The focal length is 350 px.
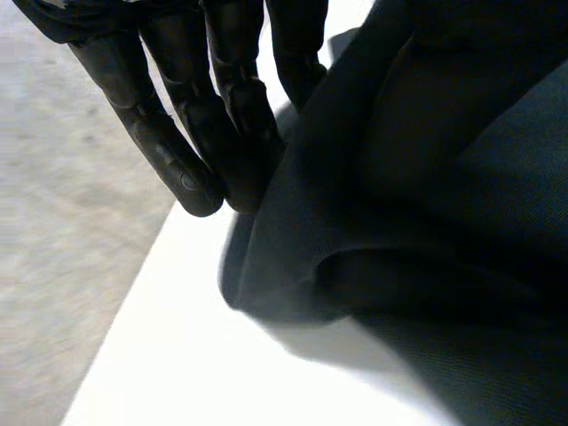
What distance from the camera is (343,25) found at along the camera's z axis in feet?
1.392

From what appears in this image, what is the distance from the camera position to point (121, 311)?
0.492 metres

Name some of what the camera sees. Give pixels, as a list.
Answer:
- garment (400, 204)

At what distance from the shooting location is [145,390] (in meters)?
0.329

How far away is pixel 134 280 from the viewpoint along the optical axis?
20.16 inches

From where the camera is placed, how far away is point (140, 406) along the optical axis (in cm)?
31.9

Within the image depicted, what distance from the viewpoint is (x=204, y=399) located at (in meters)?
0.252
